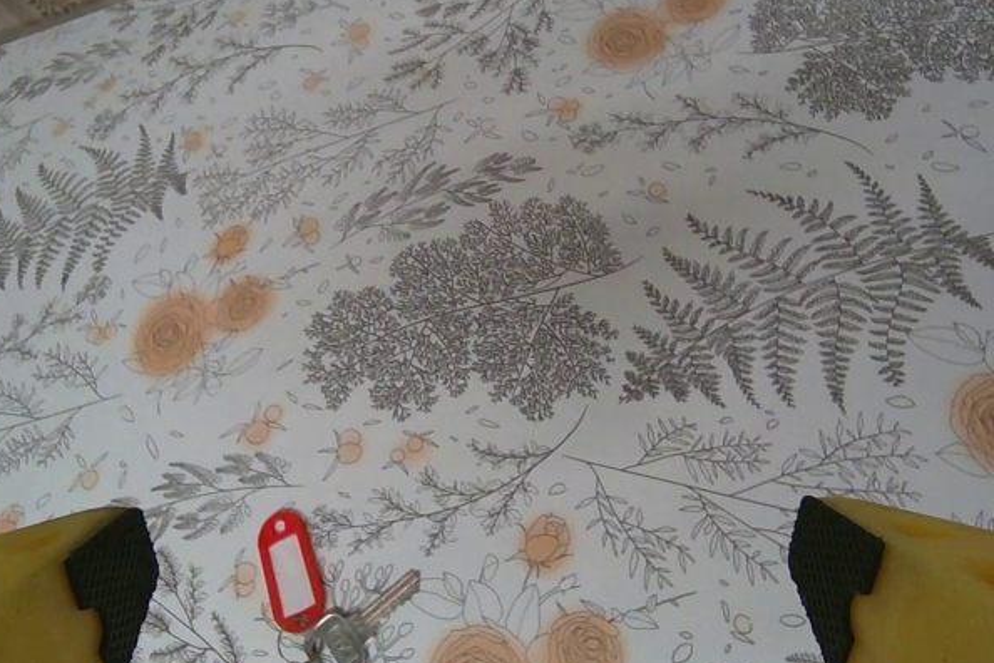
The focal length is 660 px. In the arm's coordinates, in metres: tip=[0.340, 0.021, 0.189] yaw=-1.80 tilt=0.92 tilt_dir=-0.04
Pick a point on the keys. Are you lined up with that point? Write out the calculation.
Keys: pixel (342, 643)
Spot straight below the gripper: (582, 574)
Error right in the image: about -0.096 m
Error up in the image: about -0.022 m
Image right, in the arm's axes = (cos(yaw), sin(yaw)) = (cos(-1.80), sin(-1.80)) = (-0.227, -0.974)
Image up, in the arm's axes = (-sin(yaw), cos(yaw)) = (0.974, -0.227)
Move = error right * image right + error up * image up = -0.096 * (-0.227, -0.974) + (-0.022) * (0.974, -0.227) = (0.000, 0.098) m
Target = tip + move = (0.340, 0.021) + (0.000, 0.098) = (0.340, 0.119) m
Distance to move = sqrt(0.000^2 + 0.098^2) = 0.098 m
Lined up (within 0.02 m)? 0.098 >= 0.02, so no
